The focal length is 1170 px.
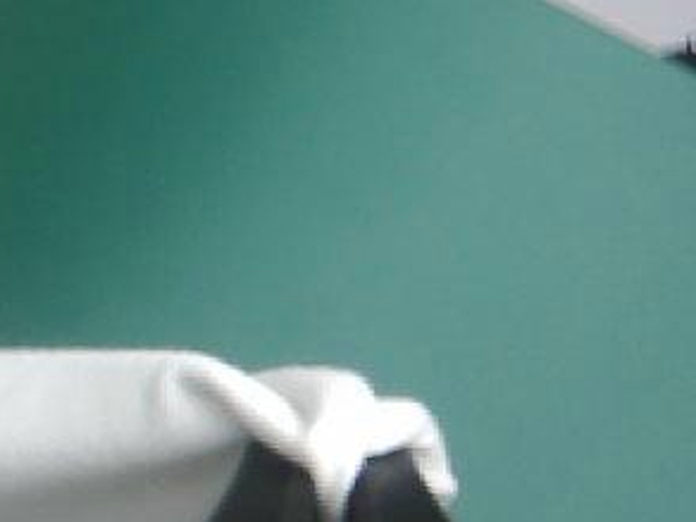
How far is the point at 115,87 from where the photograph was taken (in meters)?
0.620

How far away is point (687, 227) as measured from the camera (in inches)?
25.62

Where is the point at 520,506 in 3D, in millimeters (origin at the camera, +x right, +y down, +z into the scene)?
(78, 111, 544)

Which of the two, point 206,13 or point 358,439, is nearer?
point 358,439

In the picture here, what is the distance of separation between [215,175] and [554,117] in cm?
20.2

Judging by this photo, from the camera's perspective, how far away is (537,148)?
0.659 m

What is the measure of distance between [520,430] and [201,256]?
0.175m

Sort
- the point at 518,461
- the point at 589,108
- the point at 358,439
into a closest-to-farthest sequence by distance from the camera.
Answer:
1. the point at 358,439
2. the point at 518,461
3. the point at 589,108

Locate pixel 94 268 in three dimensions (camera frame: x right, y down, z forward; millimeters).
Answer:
(-121, 3, 560)

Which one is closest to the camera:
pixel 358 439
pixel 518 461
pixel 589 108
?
pixel 358 439

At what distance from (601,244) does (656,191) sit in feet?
0.179

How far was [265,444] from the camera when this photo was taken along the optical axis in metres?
0.115

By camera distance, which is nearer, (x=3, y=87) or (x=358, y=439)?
(x=358, y=439)

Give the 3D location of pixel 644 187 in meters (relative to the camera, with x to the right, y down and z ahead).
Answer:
(0.165, -0.041, 0.660)

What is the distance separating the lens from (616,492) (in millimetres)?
558

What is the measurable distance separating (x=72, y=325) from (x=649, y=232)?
311 mm

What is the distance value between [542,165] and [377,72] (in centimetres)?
10.6

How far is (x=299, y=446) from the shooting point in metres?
0.113

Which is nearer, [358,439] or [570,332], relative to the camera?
[358,439]

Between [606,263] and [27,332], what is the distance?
0.979 feet

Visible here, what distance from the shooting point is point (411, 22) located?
690mm

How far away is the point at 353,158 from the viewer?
628 millimetres

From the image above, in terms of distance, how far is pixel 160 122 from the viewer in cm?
61.4
